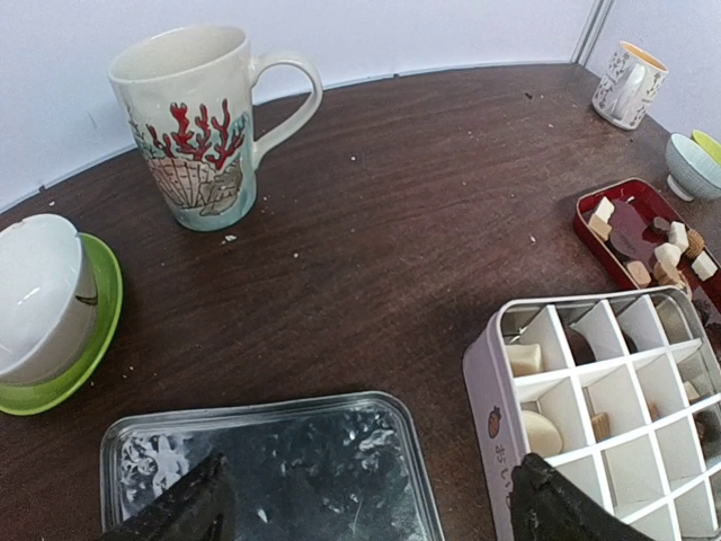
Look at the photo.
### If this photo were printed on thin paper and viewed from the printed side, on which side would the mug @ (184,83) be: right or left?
left

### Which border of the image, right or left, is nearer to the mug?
left

